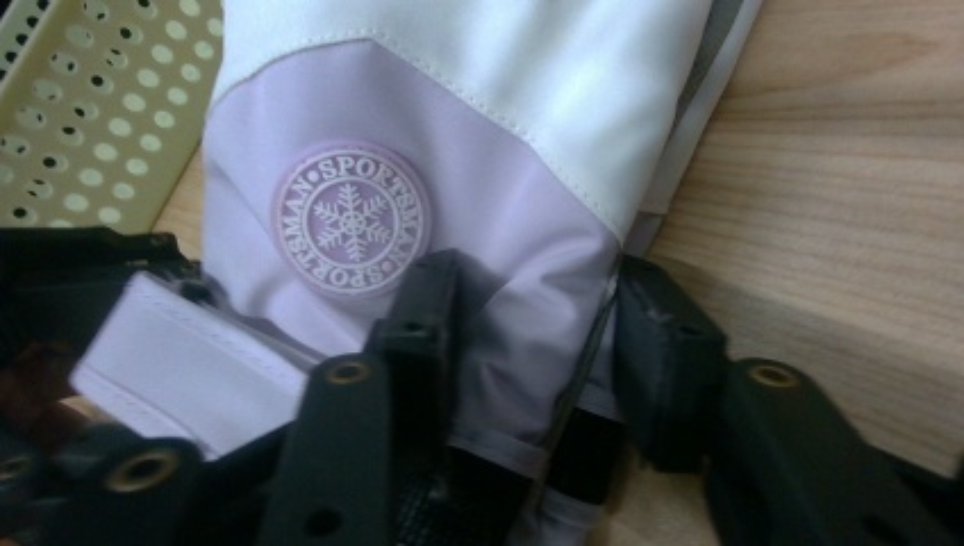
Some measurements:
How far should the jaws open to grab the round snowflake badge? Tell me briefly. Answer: Roughly 2.9 centimeters.
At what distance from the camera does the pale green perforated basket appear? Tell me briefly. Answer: 24.6 centimeters, roughly.
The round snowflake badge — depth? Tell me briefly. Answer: Approximately 9.4 centimeters.
